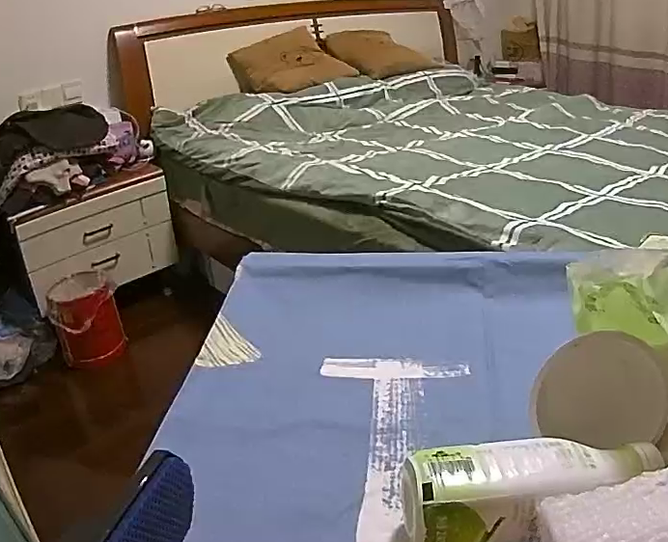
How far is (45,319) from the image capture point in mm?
1908

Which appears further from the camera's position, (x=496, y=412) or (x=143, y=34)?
(x=143, y=34)

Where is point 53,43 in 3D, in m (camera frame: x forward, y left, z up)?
(2.063, 1.143, 0.896)

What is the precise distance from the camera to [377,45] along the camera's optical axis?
2.740 m

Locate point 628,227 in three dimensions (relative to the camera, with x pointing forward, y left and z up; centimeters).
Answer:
(111.4, -60.1, 9.6)

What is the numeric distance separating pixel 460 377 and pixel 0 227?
1871mm

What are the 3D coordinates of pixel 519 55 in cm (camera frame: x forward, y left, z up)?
(357.1, -117.0, 142.4)

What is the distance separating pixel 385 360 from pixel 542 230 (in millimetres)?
744

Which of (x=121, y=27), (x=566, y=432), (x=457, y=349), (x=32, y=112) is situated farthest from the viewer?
(x=121, y=27)

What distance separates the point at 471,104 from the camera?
2.344 m

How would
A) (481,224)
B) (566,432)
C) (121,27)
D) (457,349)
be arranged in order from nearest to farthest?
(566,432) → (457,349) → (481,224) → (121,27)

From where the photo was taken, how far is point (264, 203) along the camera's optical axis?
1674 mm

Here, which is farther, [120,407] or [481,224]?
[120,407]

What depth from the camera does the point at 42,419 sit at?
5.519ft

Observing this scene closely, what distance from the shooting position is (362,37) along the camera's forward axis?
2758mm

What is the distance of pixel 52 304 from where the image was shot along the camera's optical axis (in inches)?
72.36

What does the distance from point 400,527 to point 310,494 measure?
64 millimetres

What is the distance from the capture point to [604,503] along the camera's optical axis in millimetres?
253

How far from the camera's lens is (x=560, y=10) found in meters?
3.228

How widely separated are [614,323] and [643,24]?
329.8 cm

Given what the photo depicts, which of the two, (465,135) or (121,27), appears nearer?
(465,135)

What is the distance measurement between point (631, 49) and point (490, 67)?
0.919 m

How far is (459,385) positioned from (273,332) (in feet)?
0.593
